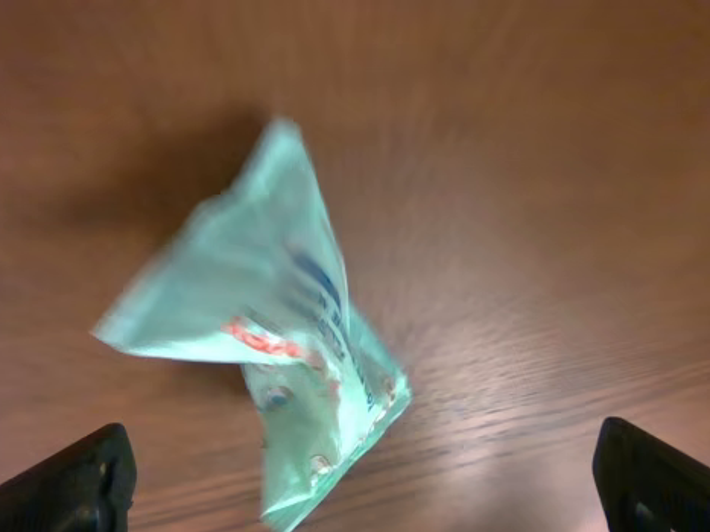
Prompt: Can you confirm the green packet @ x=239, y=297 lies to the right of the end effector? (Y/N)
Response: N

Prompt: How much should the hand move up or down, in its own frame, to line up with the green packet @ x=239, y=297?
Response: 0.3 cm up

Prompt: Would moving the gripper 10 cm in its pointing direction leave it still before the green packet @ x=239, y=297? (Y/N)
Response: N

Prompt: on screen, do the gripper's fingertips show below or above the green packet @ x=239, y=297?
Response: below

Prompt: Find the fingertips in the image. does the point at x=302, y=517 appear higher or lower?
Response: lower

